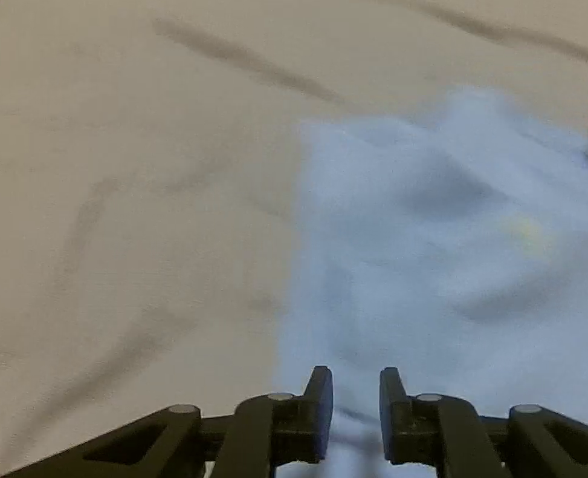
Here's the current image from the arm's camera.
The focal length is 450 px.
- Check: point (485,371) nearer than 300 mm to camera? (Y/N)
- Y
- How far from the camera would you say point (561,6) is, in millimeters? Reply in plain English.
- That's 396 mm.
- Point (423,233) is how far from the camera, in millimeters? Reply in plain English.
- Looks like 253 mm.
- Is point (474,320) less than 100 mm out from the lens? (Y/N)
- N
- Point (103,413) is how far from point (561,6), in millimeters? Reply in plain English.
- About 571 mm.
- How far would I have to move to get from point (294,287) to point (485,371) in a straight line, in millimeters? Reply in plain English.
- About 110 mm.
- What is the depth value of point (294,287), in millimeters? Reply in plain English.
- Estimated at 243 mm.
- What's the camera's distance to point (96,335), in millimeters? Reply in plain English.
- I'd estimate 233 mm.
